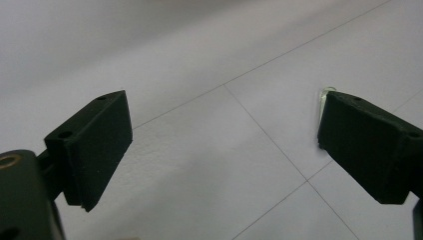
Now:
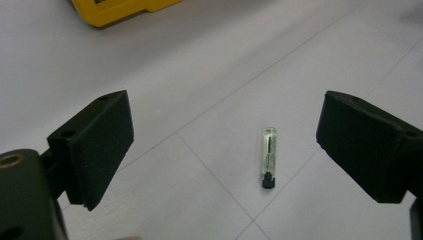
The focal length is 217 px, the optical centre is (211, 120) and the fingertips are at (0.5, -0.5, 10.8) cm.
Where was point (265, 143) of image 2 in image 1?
[321, 103]
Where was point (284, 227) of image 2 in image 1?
[344, 193]
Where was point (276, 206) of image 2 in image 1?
[334, 169]
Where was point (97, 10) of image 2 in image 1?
out of view
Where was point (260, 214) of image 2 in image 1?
[316, 175]
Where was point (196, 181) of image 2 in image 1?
[243, 133]
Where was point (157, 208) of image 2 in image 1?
[200, 154]
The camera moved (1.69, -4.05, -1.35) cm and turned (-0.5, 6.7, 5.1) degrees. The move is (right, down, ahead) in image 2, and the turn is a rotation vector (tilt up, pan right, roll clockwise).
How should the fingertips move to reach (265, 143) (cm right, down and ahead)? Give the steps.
Match in image 1: (321, 103)
Lens distortion: small
Without the rotation = (321, 103) rotated by (0.5, -6.7, -5.1) degrees = (289, 94)
Shift in y = 94 - 143 = -49 px
Pixels from centre = 94 - 120 = -26 px
Depth = (focal length × move down - pixels from centre × move ahead) / shift = (217 × (-4.05) - (-26) × (-1.35)) / (-49) = (-878.85 - 35.1) / (-49) = -913.95 / (-49) = 18.7 cm
Right of the camera = (x - centre x) × depth / focal length = (265 - 211) × 18.7 / 217 = 4.7 cm
Down from the camera = (y - centre y) × depth / focal length = (143 - 120) × 18.7 / 217 = 2.0 cm
Offset = (right, down, depth) - fingertips = (4.7, 2.0, 18.7) - (0.5, -0.5, 10.8) = (4.2, 2.5, 7.9) cm
Between the fingers? no
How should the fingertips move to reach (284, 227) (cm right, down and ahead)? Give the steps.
Match in image 1: (344, 193)
Lens distortion: small
Without the rotation = (344, 193) rotated by (0.5, -6.7, -5.1) degrees = (316, 176)
Shift in y = 176 - 227 = -51 px
Pixels from centre = 176 - 120 = 56 px
Depth = (focal length × move down - pixels from centre × move ahead) / shift = (217 × (-4.05) - 56 × (-1.35)) / (-51) = (-878.85 - (-75.6)) / (-51) = -803.25 / (-51) = 15.8 cm
Right of the camera = (x - centre x) × depth / focal length = (284 - 211) × 15.8 / 217 = 5.3 cm
Down from the camera = (y - centre y) × depth / focal length = (227 - 120) × 15.8 / 217 = 7.8 cm
Offset = (right, down, depth) - fingertips = (5.3, 7.8, 15.8) - (0.5, -0.5, 10.8) = (4.8, 8.3, 5.0) cm
Between the fingers? no
